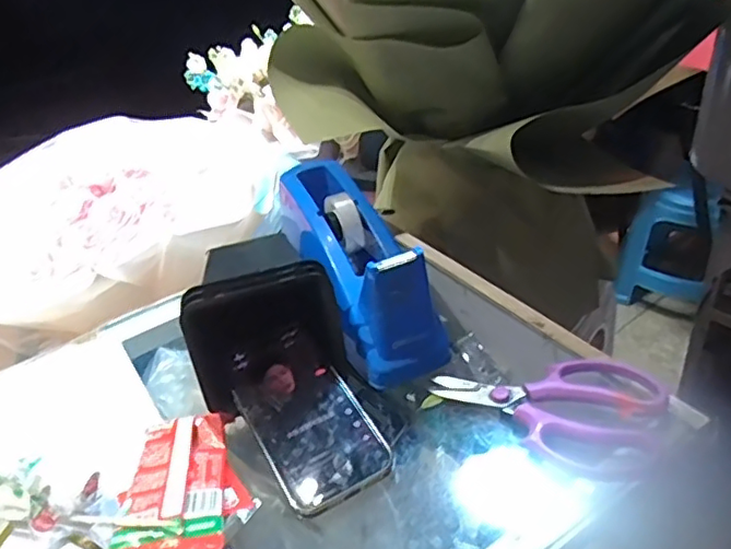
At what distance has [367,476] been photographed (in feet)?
1.310

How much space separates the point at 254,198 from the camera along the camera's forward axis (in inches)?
30.75

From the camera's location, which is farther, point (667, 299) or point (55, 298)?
point (667, 299)

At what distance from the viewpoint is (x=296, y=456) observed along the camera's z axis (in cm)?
41.0

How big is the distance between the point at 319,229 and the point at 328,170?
84mm

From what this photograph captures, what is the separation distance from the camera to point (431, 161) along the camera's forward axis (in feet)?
2.451

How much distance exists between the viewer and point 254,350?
481mm

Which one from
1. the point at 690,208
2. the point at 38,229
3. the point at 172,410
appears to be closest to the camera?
the point at 172,410

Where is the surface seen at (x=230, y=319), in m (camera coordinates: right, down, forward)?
(-0.106, 0.035, 0.484)

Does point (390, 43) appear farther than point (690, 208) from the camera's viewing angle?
No

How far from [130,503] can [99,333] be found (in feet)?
0.777

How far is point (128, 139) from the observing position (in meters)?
1.039

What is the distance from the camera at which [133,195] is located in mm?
847

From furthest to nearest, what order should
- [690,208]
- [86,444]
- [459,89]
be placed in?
1. [690,208]
2. [459,89]
3. [86,444]

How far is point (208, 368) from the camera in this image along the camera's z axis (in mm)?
439

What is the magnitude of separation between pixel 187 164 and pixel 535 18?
2.052 ft

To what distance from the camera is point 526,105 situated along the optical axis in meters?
0.646

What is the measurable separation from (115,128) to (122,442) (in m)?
0.754

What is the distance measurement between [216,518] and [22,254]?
607mm

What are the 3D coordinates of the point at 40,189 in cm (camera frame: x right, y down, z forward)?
(-50.2, -13.1, 96.0)

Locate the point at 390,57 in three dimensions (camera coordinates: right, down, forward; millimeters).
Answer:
(23, -196, 562)

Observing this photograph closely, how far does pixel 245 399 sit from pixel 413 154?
0.429 m
